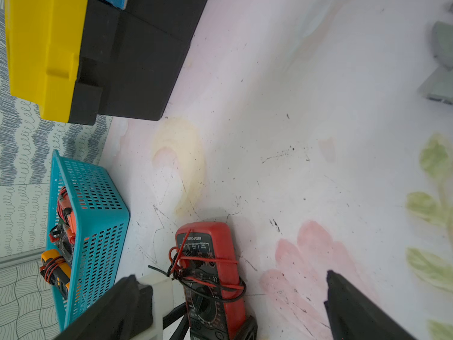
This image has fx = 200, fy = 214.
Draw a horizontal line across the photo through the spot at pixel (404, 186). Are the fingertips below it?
Yes

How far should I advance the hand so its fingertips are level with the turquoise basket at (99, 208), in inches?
About 10 in

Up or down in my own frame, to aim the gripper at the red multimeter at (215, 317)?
Down

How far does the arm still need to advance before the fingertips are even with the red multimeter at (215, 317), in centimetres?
About 7 cm

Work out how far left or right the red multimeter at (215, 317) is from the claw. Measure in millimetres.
Left: 15 mm

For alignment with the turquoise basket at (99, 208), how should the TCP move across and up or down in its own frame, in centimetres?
Left: 26 cm, down: 15 cm

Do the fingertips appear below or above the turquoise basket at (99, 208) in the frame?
Below

